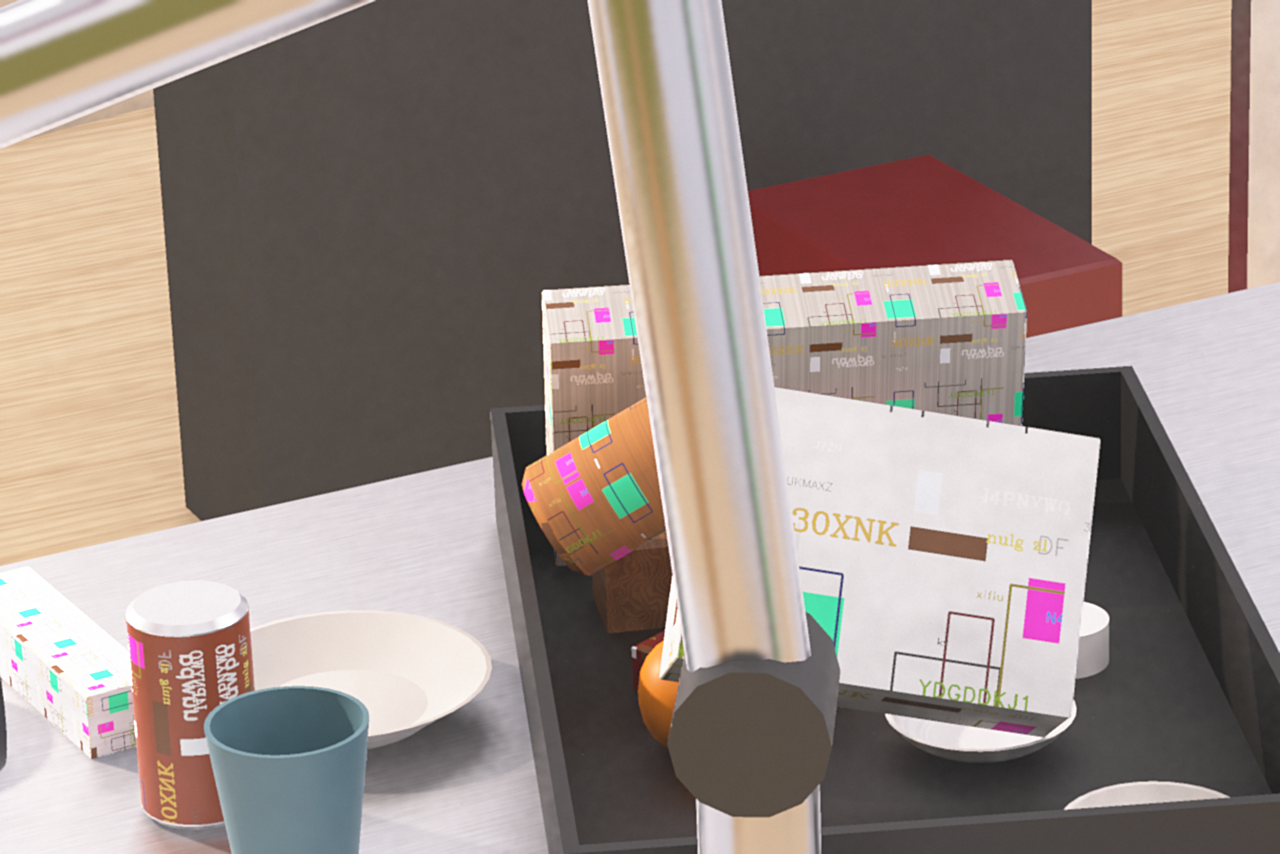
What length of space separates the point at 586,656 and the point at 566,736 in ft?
0.346

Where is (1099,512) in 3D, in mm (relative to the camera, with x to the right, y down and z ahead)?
(283, 53, 2907)

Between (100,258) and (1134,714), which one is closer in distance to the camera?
(1134,714)

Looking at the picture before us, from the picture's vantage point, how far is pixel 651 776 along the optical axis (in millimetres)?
2593

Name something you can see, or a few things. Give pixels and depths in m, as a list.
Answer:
- can (182, 690): 2.523 m

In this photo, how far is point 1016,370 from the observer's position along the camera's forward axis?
9.173ft

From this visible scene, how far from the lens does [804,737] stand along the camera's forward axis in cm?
218.6

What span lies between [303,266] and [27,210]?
1.157m

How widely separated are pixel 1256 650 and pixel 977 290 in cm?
33.2

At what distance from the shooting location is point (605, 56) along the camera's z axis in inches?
82.42

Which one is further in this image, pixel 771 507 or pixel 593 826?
pixel 593 826

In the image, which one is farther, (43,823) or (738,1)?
(738,1)

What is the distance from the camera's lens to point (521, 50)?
4.295 meters

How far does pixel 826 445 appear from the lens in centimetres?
253.0

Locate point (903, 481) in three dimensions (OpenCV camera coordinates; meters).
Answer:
(0.141, 0.029, 2.532)

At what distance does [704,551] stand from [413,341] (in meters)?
2.190

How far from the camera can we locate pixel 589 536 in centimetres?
269.5

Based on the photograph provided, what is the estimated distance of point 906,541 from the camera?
2.524 m
